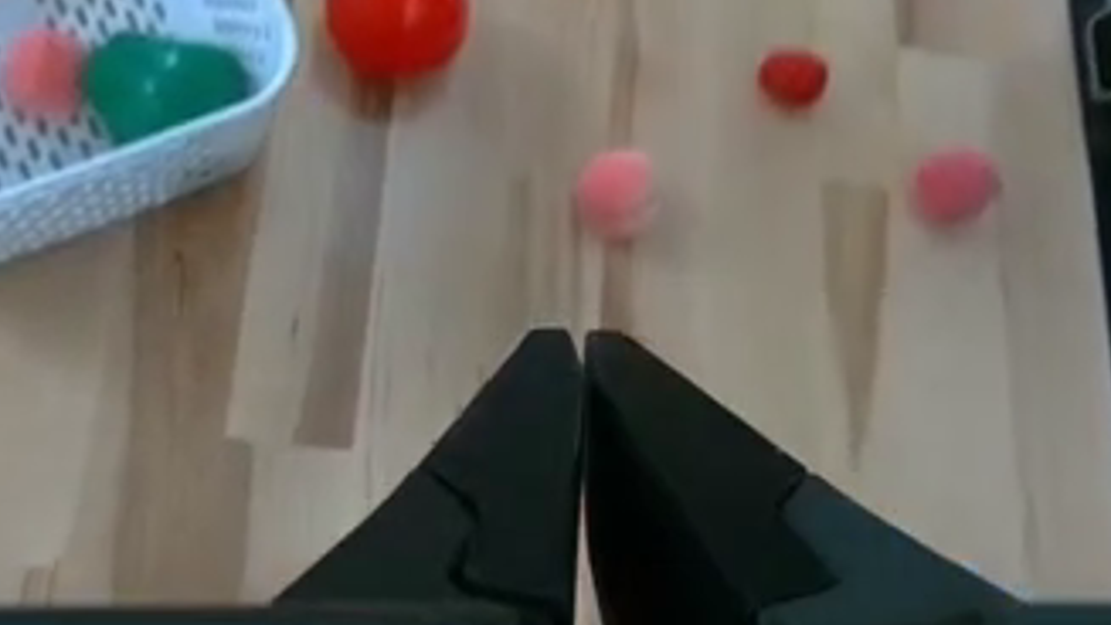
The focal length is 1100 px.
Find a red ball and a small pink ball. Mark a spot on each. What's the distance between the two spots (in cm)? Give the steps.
Red ball: at (395, 1), depth ≈ 40.5 cm
Small pink ball: at (613, 198), depth ≈ 41.7 cm
Gap across the image ≈ 10.9 cm
Depth gap = 41.7 - 40.5 = 1.2 cm
Distance = √(gap across the image² + depth gap²) = √(10.9² + 1.2²) = 11.0 cm
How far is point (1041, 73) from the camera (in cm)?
50.9
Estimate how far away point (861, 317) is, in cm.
44.8
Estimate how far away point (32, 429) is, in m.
0.365
